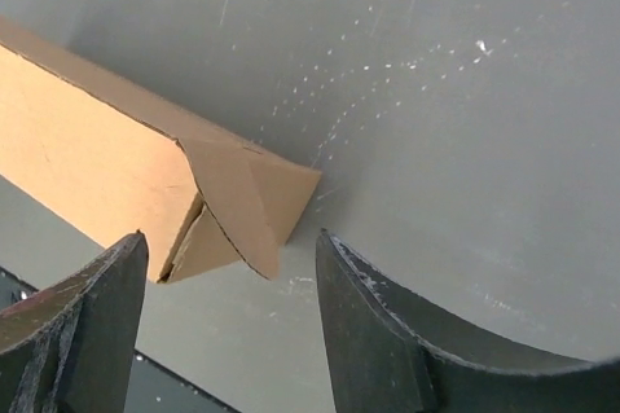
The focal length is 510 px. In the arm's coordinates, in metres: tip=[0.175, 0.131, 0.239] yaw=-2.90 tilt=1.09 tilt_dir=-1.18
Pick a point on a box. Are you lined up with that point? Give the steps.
Box: pixel (118, 159)
Going straight down, the gripper lands at: (322, 263)
Offset right in the picture: about -0.061 m
Offset up in the picture: about 0.038 m
Picture right, in the arm's axes = (cos(yaw), sin(yaw)) = (cos(-2.90), sin(-2.90)) = (-0.971, -0.239)
Picture up, in the arm's axes = (-sin(yaw), cos(yaw)) = (0.239, -0.971)
Move = offset right * picture right + offset up * picture up = -0.061 * (-0.971, -0.239) + 0.038 * (0.239, -0.971) = (0.068, -0.022) m
Target = tip + move = (0.175, 0.131) + (0.068, -0.022) = (0.243, 0.109) m
Distance to move = sqrt(0.068^2 + (-0.022)^2) = 0.071 m
Lined up (within 0.02 m)? 0.071 >= 0.02, so no
